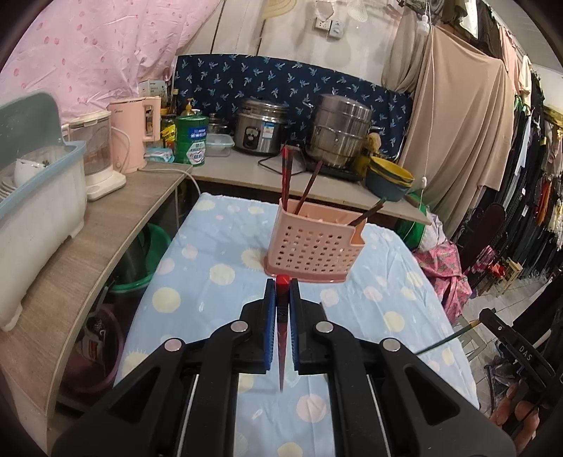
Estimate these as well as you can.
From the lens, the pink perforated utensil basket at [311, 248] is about 392 mm away.
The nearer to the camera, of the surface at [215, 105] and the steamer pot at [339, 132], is the steamer pot at [339, 132].
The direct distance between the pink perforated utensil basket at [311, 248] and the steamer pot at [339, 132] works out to 643 mm.
